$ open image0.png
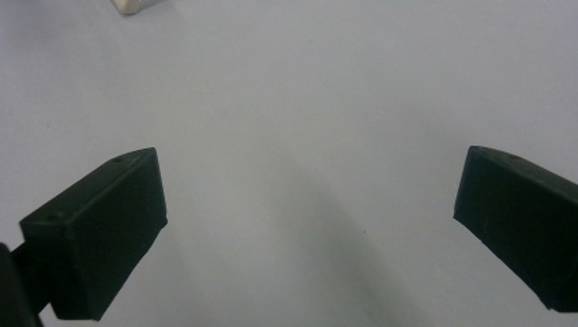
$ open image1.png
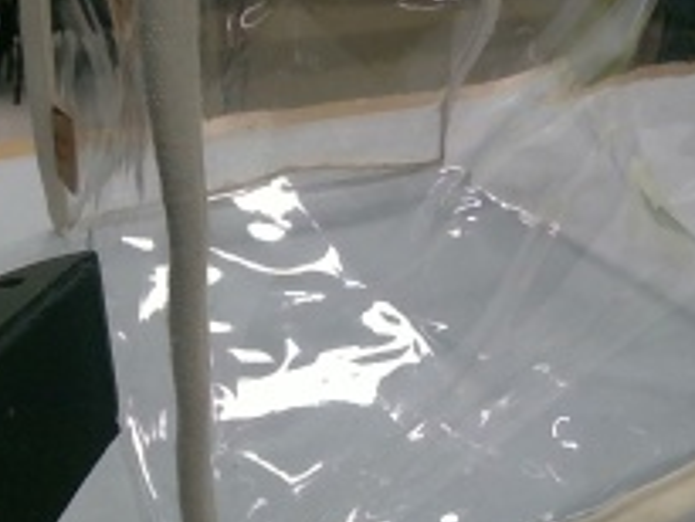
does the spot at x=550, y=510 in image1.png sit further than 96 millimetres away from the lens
Yes
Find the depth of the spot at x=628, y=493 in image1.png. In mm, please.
185
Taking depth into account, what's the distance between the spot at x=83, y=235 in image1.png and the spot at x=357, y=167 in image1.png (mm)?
146
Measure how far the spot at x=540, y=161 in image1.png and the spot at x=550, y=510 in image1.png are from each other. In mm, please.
266
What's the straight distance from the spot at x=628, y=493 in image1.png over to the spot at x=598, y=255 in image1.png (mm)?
147
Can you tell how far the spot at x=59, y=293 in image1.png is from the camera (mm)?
81
